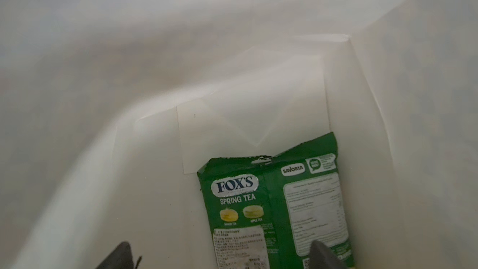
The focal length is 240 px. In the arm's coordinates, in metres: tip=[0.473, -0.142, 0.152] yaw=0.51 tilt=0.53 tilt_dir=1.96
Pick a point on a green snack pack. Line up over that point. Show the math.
Green snack pack: pixel (274, 200)
Going straight down, the gripper lands at: (210, 182)
Gap right in the picture ≈ 0.056 m
Gap up in the picture ≈ -0.013 m
Picture right, in the arm's axes = (cos(yaw), sin(yaw)) = (cos(0.51), sin(0.51)) = (0.873, 0.488)
Picture up, in the arm's axes = (-sin(yaw), cos(yaw)) = (-0.488, 0.873)
Move = gap right × picture right + gap up × picture up = 0.056 × (0.873, 0.488) + (-0.013) × (-0.488, 0.873) = (0.055, 0.016) m
Goal = tip + move = (0.473, -0.142) + (0.055, 0.016) = (0.528, -0.126) m
Distance to move = √(0.055² + 0.016²) = 0.057 m
Lined up before moving (within 0.02 m)? 0.057 ≥ 0.02, so no
